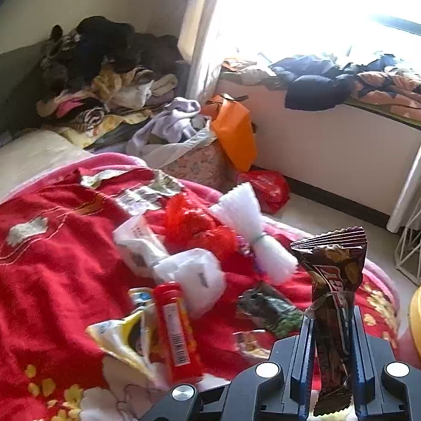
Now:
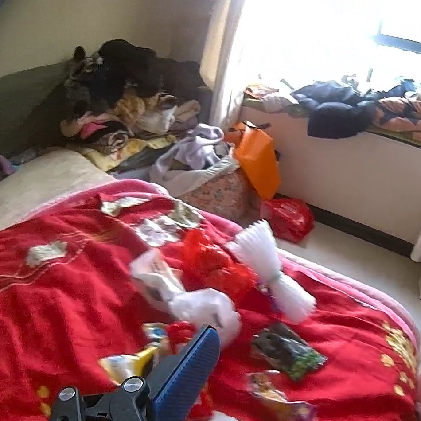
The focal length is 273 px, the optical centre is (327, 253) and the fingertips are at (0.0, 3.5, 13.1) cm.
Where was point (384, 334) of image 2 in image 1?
[366, 295]
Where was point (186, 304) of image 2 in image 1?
[172, 265]
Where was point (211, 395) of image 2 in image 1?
[199, 354]
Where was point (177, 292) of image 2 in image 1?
[161, 256]
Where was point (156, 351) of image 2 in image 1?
[142, 314]
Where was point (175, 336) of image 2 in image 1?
[161, 297]
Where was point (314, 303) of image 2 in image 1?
[297, 263]
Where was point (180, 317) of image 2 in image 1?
[166, 278]
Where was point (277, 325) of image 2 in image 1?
[260, 285]
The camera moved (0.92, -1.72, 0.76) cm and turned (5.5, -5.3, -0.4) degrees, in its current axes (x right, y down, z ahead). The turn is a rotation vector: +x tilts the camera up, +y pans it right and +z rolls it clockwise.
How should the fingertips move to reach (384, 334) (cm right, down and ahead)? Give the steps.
In image 1: (366, 295)
Lens distortion: too large to triangulate
Depth by eye ≈ 36.8 cm
Right of the camera ≈ 8.0 cm
Down from the camera ≈ 11.4 cm
Offset = (right, down, depth) - fingertips = (8.0, 11.4, 36.8) - (0.0, 3.5, 13.1) = (8.0, 7.9, 23.7) cm
Between the fingers? no
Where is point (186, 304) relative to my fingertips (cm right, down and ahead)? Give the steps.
In image 1: (172, 265)
Lens distortion: too large to triangulate
Depth by eye ≈ 25.1 cm
Right of the camera ≈ -14.6 cm
Down from the camera ≈ 5.2 cm
Offset = (right, down, depth) - fingertips = (-14.6, 5.2, 25.1) - (0.0, 3.5, 13.1) = (-14.6, 1.7, 12.0) cm
Between the fingers? no
